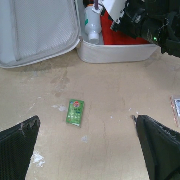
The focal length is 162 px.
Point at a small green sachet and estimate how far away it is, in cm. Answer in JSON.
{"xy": [75, 111], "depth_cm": 37.7}
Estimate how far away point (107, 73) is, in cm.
44.3
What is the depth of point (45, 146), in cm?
36.3
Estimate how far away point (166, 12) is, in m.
0.28
